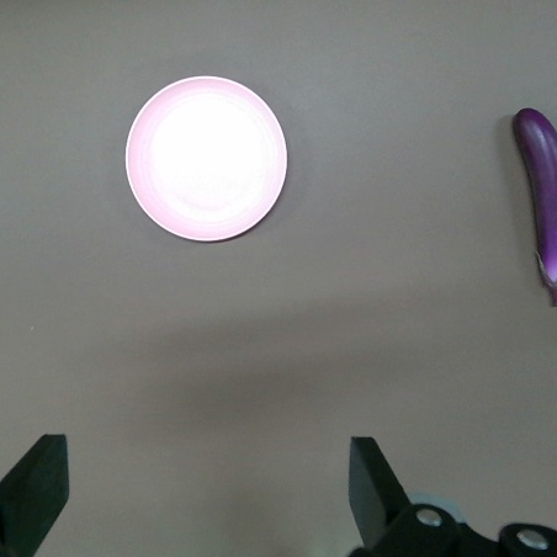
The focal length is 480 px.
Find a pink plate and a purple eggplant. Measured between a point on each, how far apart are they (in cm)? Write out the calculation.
Pink plate: pixel (205, 143), depth ≈ 59.4 cm
Purple eggplant: pixel (539, 143), depth ≈ 55.4 cm
Gap in the image plane ≈ 39.4 cm
Depth gap = 59.4 - 55.4 = 4.0 cm
Distance = √(gap in the image plane² + depth gap²) = √(39.4² + 4.0²) = 39.6 cm
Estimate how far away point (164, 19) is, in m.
0.585
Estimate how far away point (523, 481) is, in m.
0.648
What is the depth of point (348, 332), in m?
0.629
